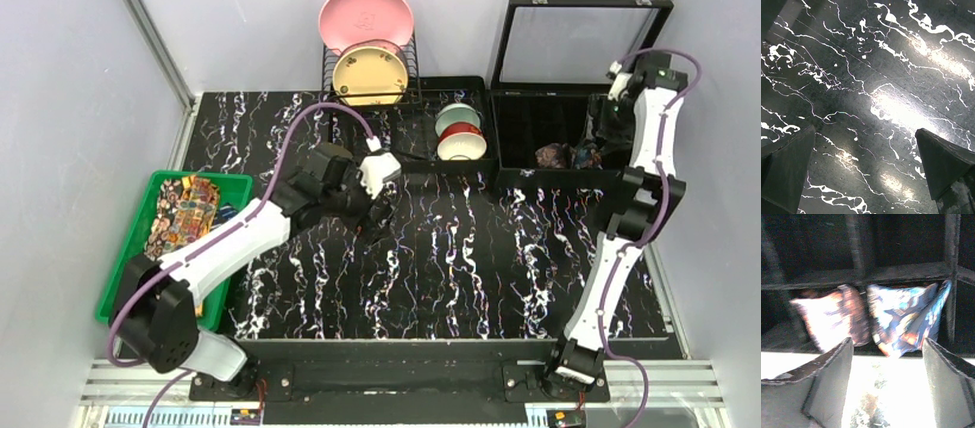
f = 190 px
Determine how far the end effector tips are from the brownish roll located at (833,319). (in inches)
2.4 inches
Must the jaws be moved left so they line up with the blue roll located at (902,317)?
nope
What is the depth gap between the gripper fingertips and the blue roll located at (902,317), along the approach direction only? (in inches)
1.1 inches
